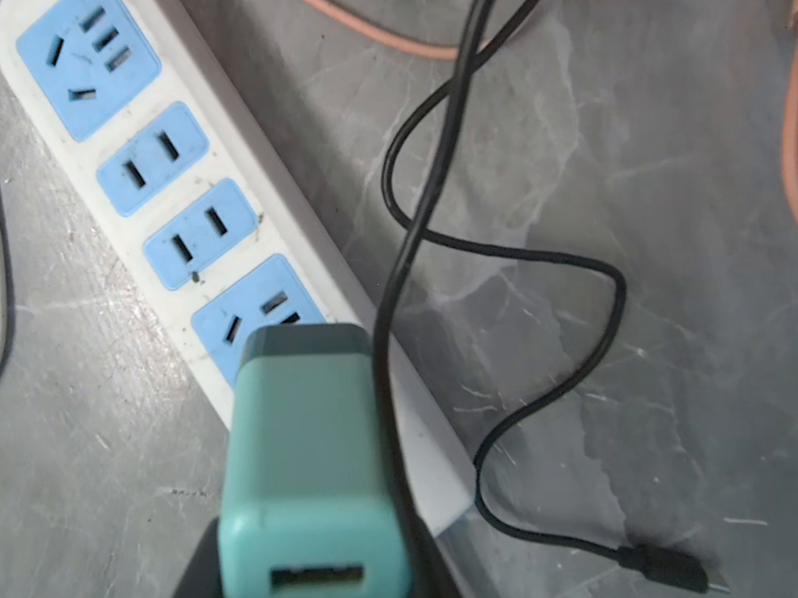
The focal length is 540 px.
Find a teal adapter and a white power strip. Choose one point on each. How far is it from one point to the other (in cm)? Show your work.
Teal adapter: pixel (314, 559), depth: about 7.1 cm
White power strip: pixel (137, 110), depth: about 15.3 cm
Gap in the image plane: about 8.9 cm
Depth gap = 15.3 - 7.1 = 8.2 cm
Distance = sqrt(gap in the image plane^2 + depth gap^2) = sqrt(8.9^2 + 8.2^2) = 12.1 cm
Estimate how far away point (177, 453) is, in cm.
19.4
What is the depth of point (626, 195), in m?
0.161
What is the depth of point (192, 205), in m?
0.153
